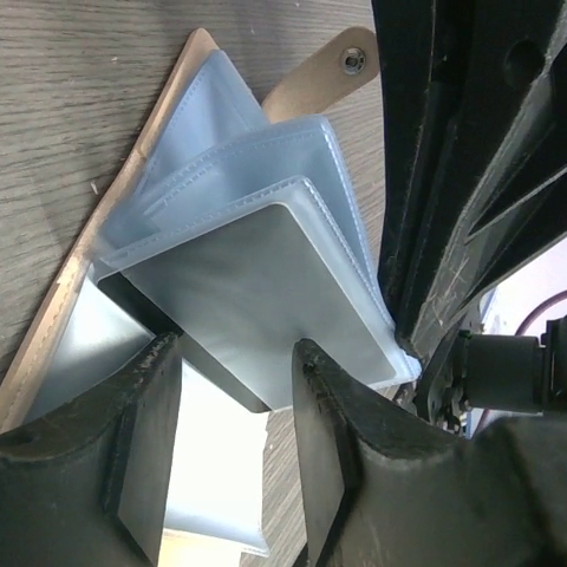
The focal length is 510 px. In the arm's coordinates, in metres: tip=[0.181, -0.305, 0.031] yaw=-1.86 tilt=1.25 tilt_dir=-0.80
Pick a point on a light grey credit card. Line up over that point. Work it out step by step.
Light grey credit card: pixel (249, 297)
Where the gripper would land: (233, 347)
Gap right in the picture ≈ -0.008 m, ignoring height (the point only appears right of the landing spot because of the viewpoint)
Gap up in the picture ≈ 0.014 m
Picture right, in the arm's axes = (cos(yaw), sin(yaw)) = (cos(-1.86), sin(-1.86)) = (-0.285, -0.958)
Picture up, in the arm's axes = (-sin(yaw), cos(yaw)) = (0.958, -0.285)
Move = gap right × picture right + gap up × picture up = -0.008 × (-0.285, -0.958) + 0.014 × (0.958, -0.285) = (0.016, 0.004) m
Goal = tip + move = (0.181, -0.305) + (0.016, 0.004) = (0.197, -0.301) m
Distance to move = √(0.016² + 0.004²) = 0.016 m
Lined up already (within 0.02 m)? 0.016 < 0.02, so yes
